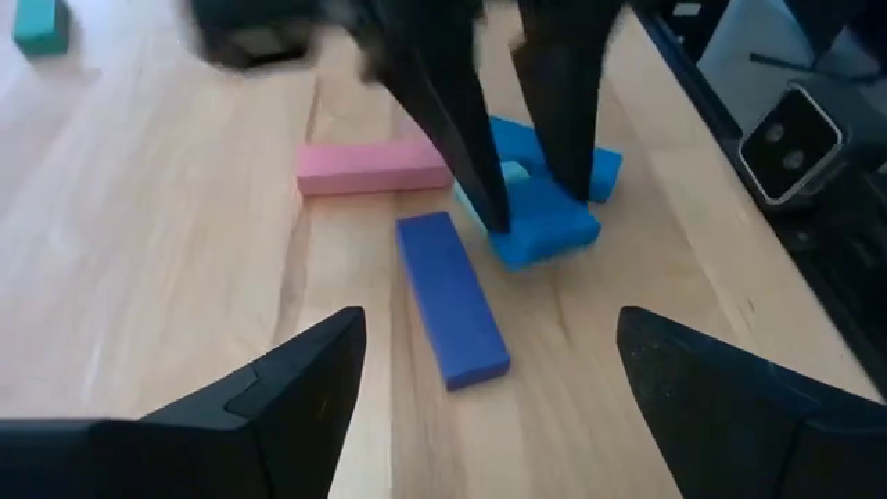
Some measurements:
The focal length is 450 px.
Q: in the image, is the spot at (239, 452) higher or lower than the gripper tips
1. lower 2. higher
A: 1. lower
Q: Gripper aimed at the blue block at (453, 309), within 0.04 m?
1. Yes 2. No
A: 1. Yes
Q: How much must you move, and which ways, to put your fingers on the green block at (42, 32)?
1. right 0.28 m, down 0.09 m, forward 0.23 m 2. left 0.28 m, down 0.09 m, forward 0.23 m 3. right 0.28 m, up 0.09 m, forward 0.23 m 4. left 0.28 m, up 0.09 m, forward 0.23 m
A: 4. left 0.28 m, up 0.09 m, forward 0.23 m
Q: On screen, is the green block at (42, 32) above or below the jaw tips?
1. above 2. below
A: 1. above
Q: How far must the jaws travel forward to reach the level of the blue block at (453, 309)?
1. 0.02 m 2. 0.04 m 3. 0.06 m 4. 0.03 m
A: 3. 0.06 m
